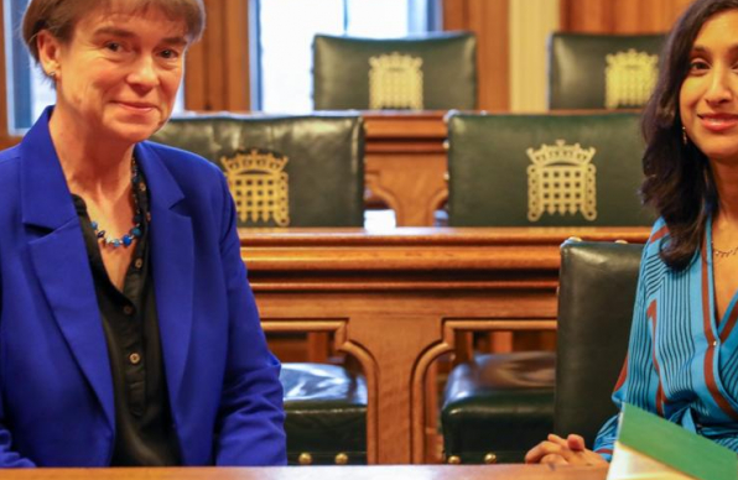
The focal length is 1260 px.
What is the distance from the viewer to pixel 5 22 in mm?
6300

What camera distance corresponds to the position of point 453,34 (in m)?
5.04

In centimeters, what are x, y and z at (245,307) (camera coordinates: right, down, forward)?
(-17, 9, 174)

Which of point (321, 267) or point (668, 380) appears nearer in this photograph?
point (668, 380)

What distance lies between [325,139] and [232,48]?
120 inches

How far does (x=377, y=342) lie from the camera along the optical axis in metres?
2.18

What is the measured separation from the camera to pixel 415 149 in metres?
4.29

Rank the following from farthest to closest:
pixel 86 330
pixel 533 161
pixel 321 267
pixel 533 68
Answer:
pixel 533 68
pixel 533 161
pixel 321 267
pixel 86 330

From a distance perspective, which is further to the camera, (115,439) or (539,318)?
(539,318)

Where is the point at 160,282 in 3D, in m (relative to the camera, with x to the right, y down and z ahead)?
(-0.27, 0.06, 1.65)

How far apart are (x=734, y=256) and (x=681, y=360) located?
0.52ft

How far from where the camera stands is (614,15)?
6055 mm

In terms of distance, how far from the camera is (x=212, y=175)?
178cm

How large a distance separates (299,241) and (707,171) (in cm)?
76

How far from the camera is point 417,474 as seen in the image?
49.0 inches

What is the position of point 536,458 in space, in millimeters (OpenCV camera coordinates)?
(220, 286, 1652)

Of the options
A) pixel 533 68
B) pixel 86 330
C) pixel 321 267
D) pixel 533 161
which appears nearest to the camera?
pixel 86 330

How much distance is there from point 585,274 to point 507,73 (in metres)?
4.35

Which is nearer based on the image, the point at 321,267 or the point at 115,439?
the point at 115,439

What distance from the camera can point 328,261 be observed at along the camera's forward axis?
7.08 ft

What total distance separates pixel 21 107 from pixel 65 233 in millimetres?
5130

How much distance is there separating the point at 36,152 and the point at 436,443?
1349 mm

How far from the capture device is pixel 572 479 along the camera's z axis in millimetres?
1205
